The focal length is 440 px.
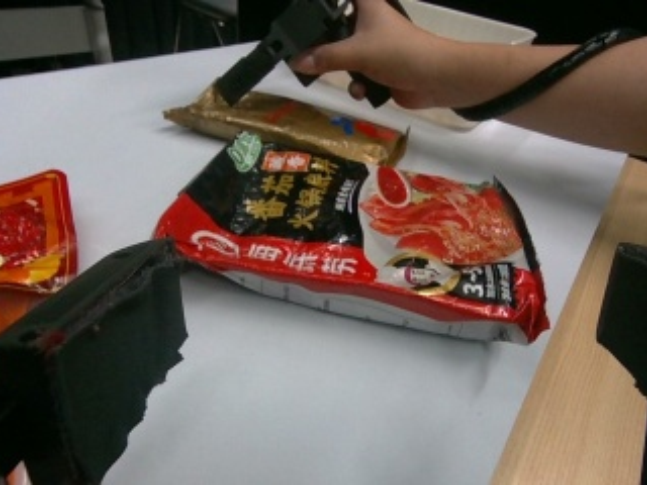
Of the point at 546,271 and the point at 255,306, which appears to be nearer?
the point at 255,306

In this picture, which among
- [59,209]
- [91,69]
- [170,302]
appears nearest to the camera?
[170,302]

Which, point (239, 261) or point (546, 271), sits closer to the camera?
point (239, 261)

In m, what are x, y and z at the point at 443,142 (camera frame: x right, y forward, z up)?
(0.120, 0.429, 0.099)

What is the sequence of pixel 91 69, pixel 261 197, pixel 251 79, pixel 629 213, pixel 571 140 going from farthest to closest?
pixel 91 69, pixel 629 213, pixel 251 79, pixel 571 140, pixel 261 197

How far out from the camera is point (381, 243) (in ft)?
0.79

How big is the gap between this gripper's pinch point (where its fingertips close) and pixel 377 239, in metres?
0.13

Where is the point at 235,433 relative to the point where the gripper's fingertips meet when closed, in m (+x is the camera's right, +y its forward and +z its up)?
(-0.050, 0.059, -0.066)

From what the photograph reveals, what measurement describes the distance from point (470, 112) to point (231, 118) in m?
0.19

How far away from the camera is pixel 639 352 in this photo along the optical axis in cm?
7.7

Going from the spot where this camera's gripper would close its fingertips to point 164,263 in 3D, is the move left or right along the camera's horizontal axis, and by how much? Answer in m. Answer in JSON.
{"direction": "left", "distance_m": 0.047}

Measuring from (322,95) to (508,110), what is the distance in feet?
0.75

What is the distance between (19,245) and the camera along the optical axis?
0.23 m

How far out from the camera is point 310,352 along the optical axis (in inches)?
8.14

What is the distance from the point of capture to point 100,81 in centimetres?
44.4

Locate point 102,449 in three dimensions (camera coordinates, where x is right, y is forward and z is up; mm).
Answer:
(-34, 70, -32)

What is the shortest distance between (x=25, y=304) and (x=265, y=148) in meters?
0.17

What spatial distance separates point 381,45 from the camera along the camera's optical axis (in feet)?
1.11

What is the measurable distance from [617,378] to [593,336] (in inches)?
1.24

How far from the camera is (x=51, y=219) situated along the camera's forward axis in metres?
0.24

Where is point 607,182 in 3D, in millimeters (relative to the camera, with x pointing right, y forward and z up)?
(273, 403, 57)

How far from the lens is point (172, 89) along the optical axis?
0.45 metres

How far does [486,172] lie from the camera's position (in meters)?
0.39

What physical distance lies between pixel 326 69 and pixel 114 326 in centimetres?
33.0

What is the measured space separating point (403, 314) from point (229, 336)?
0.08 m

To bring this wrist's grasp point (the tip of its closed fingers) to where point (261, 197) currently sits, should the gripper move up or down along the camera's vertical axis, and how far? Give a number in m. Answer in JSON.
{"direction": "up", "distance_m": 0.036}
